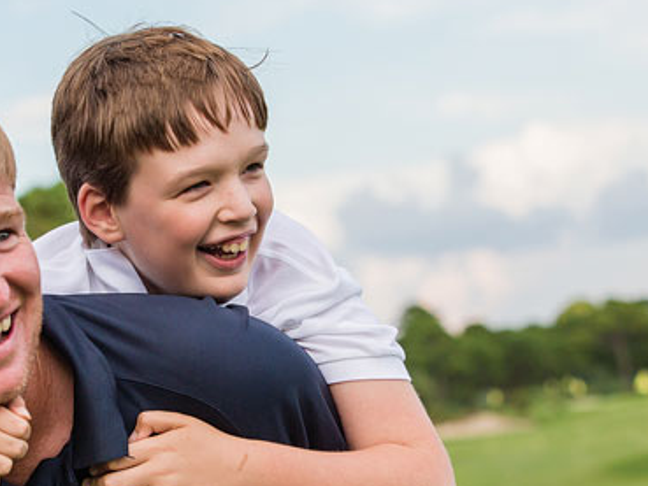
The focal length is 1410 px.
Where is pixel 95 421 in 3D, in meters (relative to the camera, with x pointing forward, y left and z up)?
(2.16, 0.35, -0.28)

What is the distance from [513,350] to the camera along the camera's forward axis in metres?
48.0

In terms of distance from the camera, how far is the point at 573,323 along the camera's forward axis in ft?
167

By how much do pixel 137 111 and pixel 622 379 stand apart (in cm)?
4942

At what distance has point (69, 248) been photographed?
2831mm

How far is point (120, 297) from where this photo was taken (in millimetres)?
2306

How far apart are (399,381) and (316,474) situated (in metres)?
0.31

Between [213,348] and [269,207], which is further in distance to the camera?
[269,207]

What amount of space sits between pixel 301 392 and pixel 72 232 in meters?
0.84

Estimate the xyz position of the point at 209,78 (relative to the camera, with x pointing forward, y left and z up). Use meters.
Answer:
(2.63, 0.21, 0.31)

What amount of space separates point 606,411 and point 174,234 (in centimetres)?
3299

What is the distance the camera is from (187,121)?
260 cm

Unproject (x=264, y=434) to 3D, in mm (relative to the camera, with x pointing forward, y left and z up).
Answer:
(2285, 97, -311)

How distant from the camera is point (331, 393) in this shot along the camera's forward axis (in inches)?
96.8

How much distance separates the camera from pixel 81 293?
245 centimetres

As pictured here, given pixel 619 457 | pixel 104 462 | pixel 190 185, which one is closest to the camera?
pixel 104 462

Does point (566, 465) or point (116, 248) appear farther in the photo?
point (566, 465)

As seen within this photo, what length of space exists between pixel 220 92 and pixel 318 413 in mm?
656

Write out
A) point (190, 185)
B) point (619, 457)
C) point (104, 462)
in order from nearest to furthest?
point (104, 462)
point (190, 185)
point (619, 457)

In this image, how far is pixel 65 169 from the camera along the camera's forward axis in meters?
2.82

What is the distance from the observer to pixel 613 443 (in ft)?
94.7

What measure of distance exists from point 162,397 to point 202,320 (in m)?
0.14
